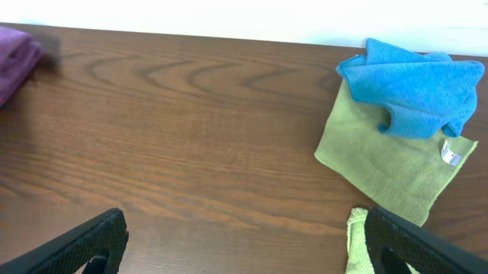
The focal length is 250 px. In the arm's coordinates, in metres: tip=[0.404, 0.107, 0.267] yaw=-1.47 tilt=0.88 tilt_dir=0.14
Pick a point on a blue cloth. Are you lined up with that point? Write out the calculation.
Blue cloth: at (421, 84)
Going straight down, the gripper lands at: (251, 246)
Offset right in the picture ≈ 0.273 m
Offset up in the picture ≈ 0.231 m
Picture right, in the arm's axes = (cos(yaw), sin(yaw)) = (cos(-1.47), sin(-1.47)) = (0.101, -0.995)
Picture up, in the arm's axes = (-sin(yaw), cos(yaw)) = (0.995, 0.101)
Move = offset right × picture right + offset up × picture up = 0.273 × (0.101, -0.995) + 0.231 × (0.995, 0.101) = (0.257, -0.248) m
New position = tip + move = (0.404, 0.107) + (0.257, -0.248) = (0.661, -0.141) m
Length of the move = √(0.257² + (-0.248)²) = 0.357 m
Lined up (within 0.02 m)? 0.357 ≥ 0.02, so no
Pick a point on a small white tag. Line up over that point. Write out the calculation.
Small white tag: at (451, 158)
Going straight down, the gripper lands at: (251, 246)
Offset right in the picture ≈ 0.306 m
Offset up in the picture ≈ 0.121 m
Picture right, in the arm's axes = (cos(yaw), sin(yaw)) = (cos(-1.47), sin(-1.47)) = (0.101, -0.995)
Picture up, in the arm's axes = (-sin(yaw), cos(yaw)) = (0.995, 0.101)
Move = offset right × picture right + offset up × picture up = 0.306 × (0.101, -0.995) + 0.121 × (0.995, 0.101) = (0.151, -0.292) m
New position = tip + move = (0.404, 0.107) + (0.151, -0.292) = (0.555, -0.185) m
Length of the move = √(0.151² + (-0.292)²) = 0.329 m
Lined up already (within 0.02 m)? 0.329 ≥ 0.02, so no
